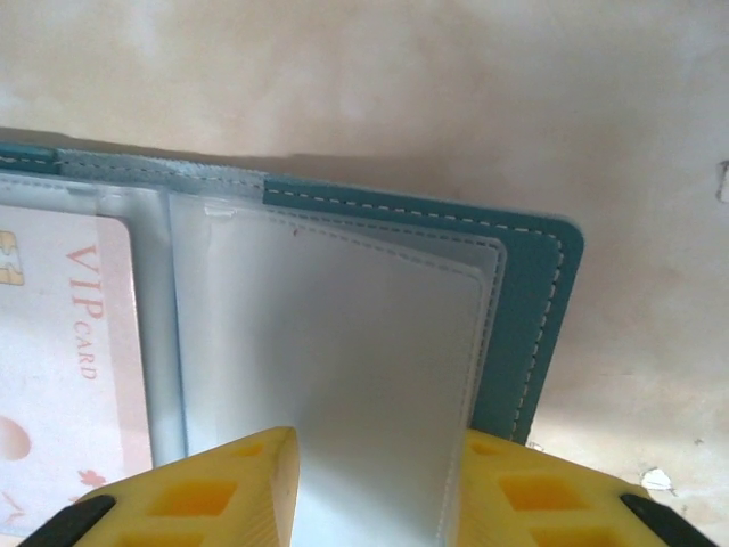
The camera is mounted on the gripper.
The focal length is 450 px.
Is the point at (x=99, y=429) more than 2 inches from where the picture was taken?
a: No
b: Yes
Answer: b: Yes
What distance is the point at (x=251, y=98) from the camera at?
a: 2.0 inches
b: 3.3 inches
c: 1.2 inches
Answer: b: 3.3 inches
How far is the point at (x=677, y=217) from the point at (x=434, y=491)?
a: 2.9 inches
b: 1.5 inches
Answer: a: 2.9 inches
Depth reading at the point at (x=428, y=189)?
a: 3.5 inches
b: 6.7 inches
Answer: a: 3.5 inches
